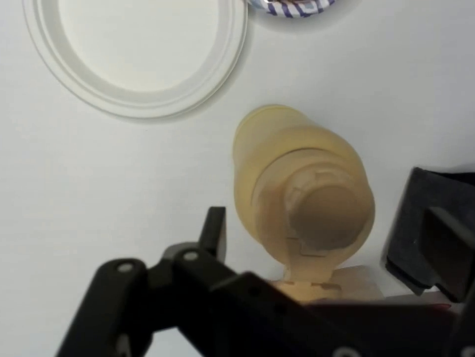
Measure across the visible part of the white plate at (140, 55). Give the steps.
Physical size: about 20.3 cm
Opposite edges: (43, 59), (237, 59)
Apparent size = 237 - 43 = 194 px
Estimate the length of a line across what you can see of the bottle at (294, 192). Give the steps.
Physical size: about 8.0 cm
Opposite edges: (246, 229), (353, 149)
Apparent size = sqrt((353 - 246)^2 + (229 - 149)^2) = 134 px
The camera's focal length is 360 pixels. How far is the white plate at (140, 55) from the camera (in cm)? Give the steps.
Depth = focal length * physical size / apparent size = 360 * 20.3 / 194 = 37.7 cm
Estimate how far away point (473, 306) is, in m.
0.087
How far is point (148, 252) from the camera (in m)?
0.457
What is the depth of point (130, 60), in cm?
39.4
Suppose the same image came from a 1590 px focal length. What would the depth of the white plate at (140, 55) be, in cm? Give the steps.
Depth = focal length * physical size / apparent size = 1590 * 20.3 / 194 = 166.4 cm
